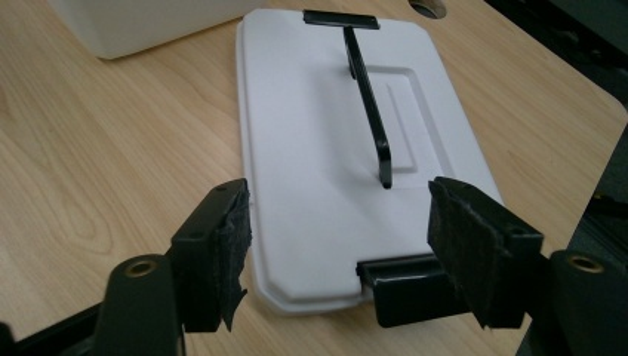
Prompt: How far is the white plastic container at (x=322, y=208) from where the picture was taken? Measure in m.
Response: 0.194 meters

